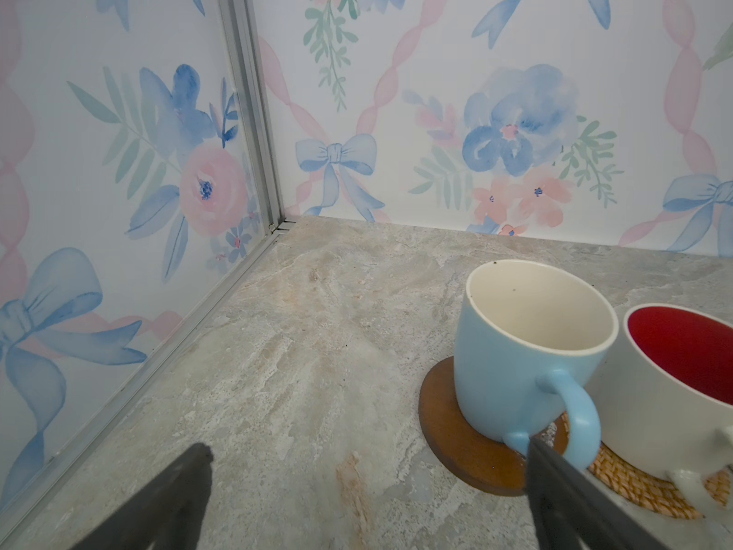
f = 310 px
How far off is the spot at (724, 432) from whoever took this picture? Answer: 16.9 cm.
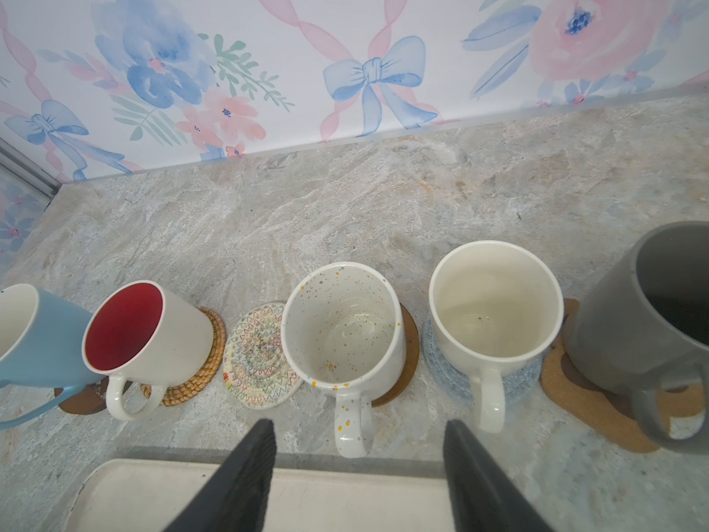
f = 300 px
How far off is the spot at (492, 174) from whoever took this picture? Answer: 37.9 cm.
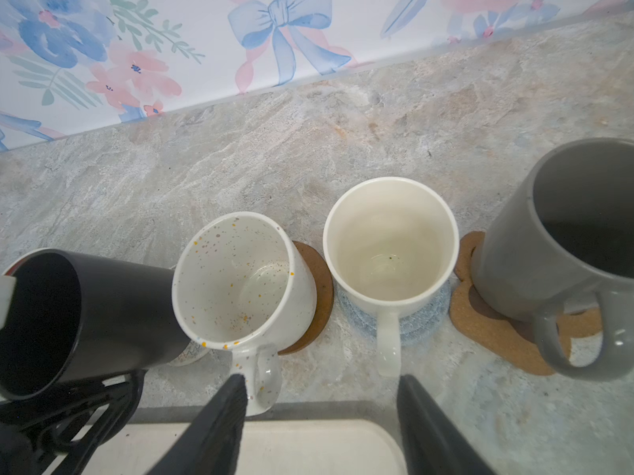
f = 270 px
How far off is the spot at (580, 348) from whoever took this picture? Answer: 20.8 cm.
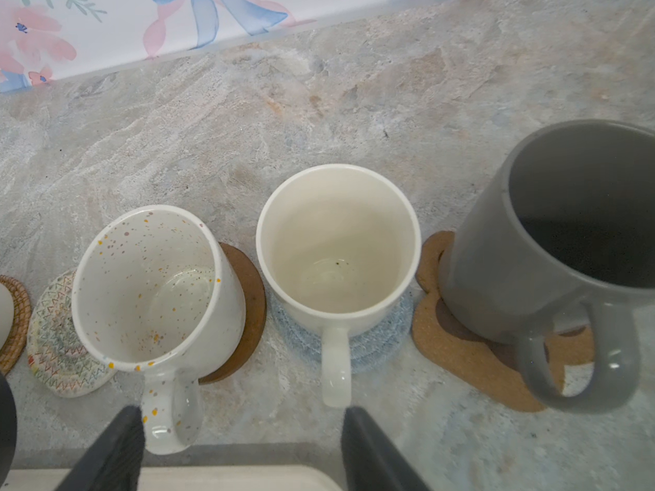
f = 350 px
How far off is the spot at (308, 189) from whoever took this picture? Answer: 20.9 cm.
